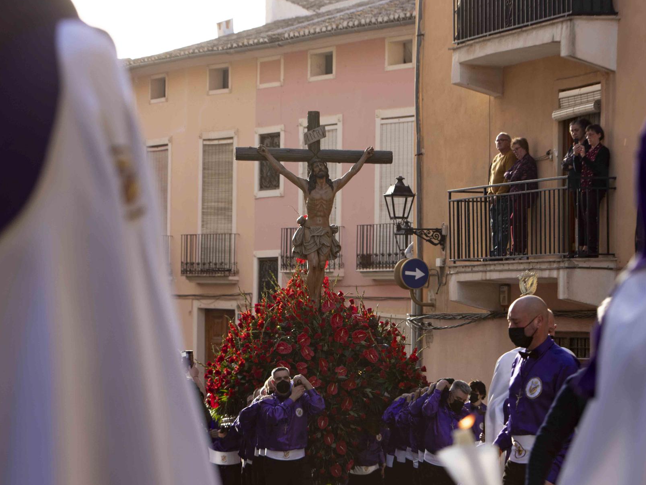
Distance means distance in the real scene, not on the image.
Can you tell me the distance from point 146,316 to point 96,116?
0.99ft

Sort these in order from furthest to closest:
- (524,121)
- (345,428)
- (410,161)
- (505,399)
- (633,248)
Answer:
(410,161) > (524,121) > (633,248) > (345,428) > (505,399)

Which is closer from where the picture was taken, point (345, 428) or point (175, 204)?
point (345, 428)

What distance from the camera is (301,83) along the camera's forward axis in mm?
31812

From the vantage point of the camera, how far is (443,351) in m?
21.2

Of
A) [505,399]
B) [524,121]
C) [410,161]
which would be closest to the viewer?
[505,399]

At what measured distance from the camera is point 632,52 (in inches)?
684

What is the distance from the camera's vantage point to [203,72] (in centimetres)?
3410

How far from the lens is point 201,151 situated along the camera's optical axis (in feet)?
111

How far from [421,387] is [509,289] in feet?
27.4

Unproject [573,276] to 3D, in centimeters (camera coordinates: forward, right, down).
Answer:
(1724, 345, 46)

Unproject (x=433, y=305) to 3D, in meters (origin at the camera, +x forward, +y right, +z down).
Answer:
(21.19, 1.87, 1.06)

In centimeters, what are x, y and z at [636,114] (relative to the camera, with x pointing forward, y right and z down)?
(1719, 431, -175)

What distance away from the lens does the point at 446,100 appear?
21.2 m

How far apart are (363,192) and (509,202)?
1140 centimetres

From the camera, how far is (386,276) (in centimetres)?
2902

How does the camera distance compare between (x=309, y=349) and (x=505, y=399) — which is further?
(x=309, y=349)

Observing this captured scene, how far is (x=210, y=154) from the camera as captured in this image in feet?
111

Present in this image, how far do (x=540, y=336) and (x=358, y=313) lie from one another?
186 inches

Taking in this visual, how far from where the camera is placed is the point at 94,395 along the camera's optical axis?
1799 millimetres

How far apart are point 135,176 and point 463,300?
59.3 ft

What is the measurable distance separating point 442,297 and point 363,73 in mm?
10652
